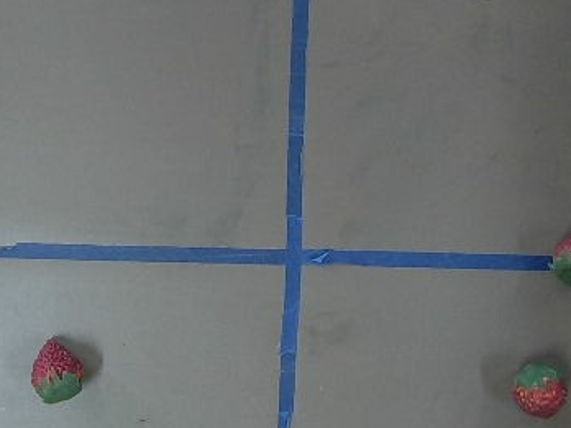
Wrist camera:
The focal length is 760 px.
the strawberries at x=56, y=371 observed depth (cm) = 44.4
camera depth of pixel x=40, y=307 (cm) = 46.9
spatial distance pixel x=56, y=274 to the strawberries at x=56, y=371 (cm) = 6.2
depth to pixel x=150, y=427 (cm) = 47.9
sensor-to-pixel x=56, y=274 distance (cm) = 46.8
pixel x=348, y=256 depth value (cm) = 48.2
